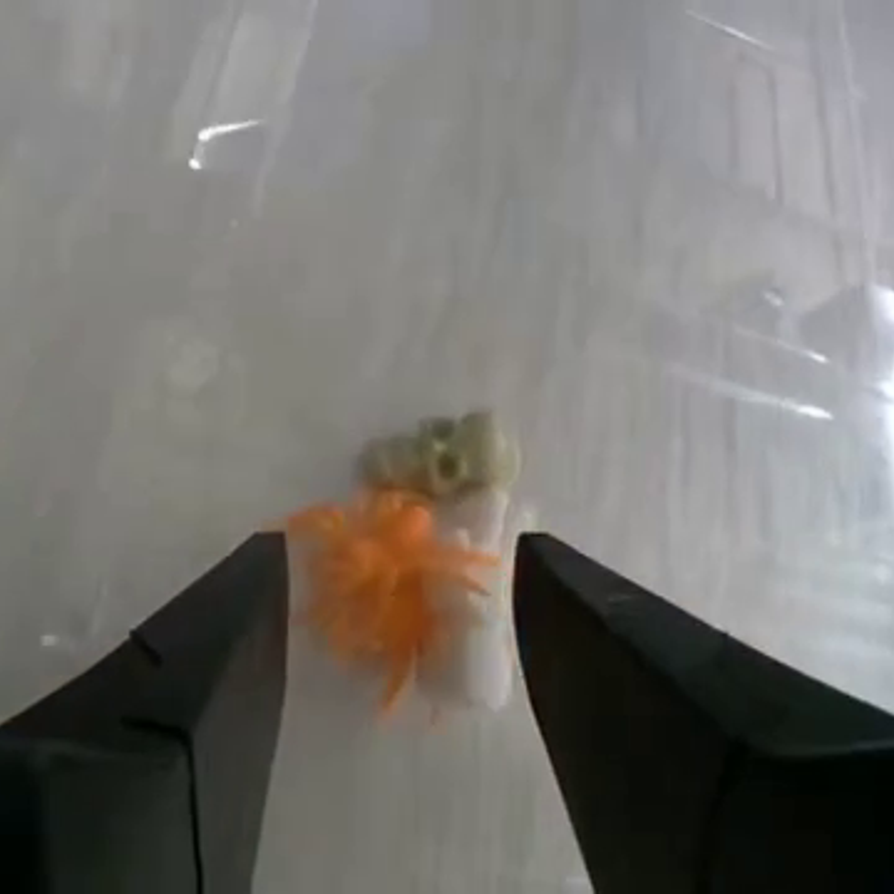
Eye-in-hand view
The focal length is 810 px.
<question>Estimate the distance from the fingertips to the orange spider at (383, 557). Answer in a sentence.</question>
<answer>The orange spider at (383, 557) is located 17 mm from the end effector's fingertips.</answer>
